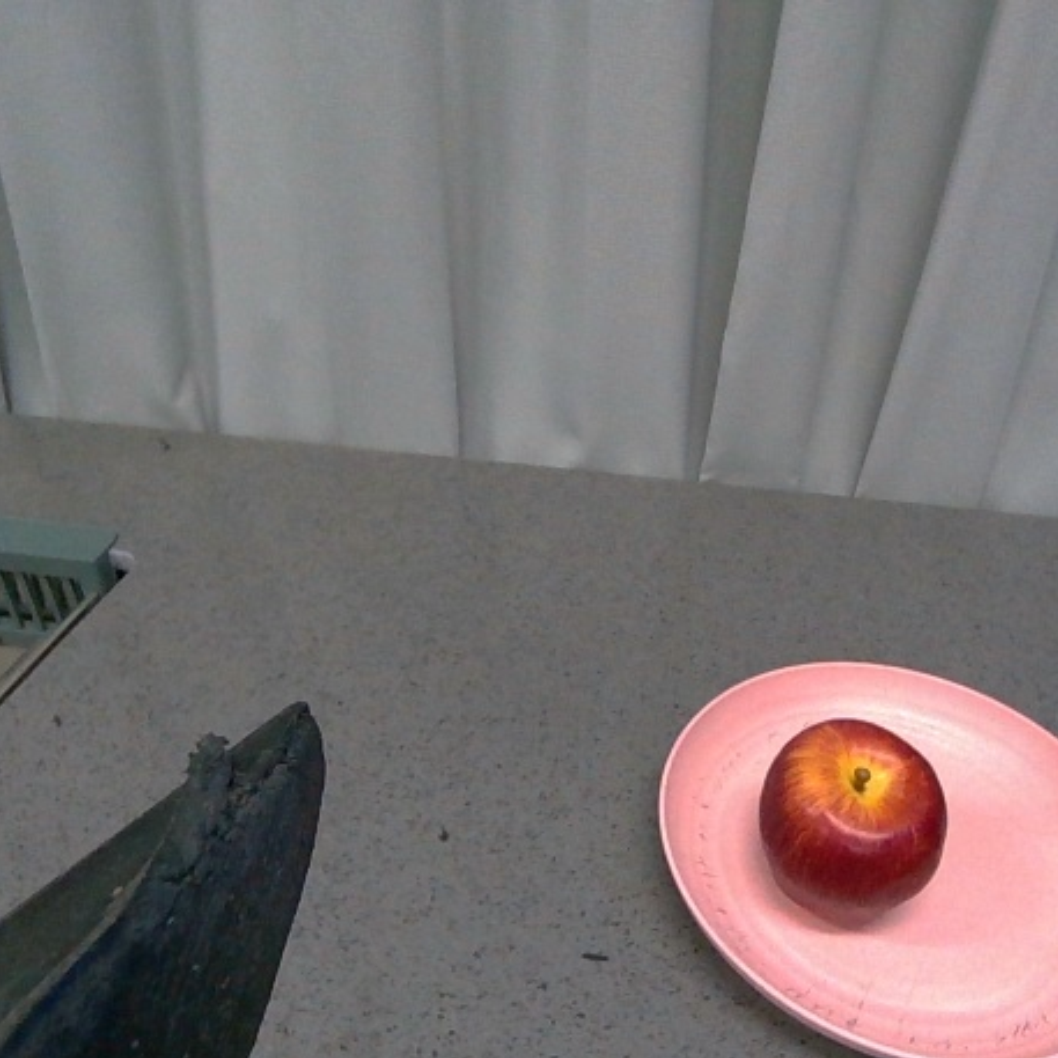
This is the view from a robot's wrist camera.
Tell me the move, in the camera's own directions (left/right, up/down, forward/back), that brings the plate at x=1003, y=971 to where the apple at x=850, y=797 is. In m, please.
0.068 metres to the left, then 0.077 metres up, then 0.010 metres back
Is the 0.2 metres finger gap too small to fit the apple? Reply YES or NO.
NO
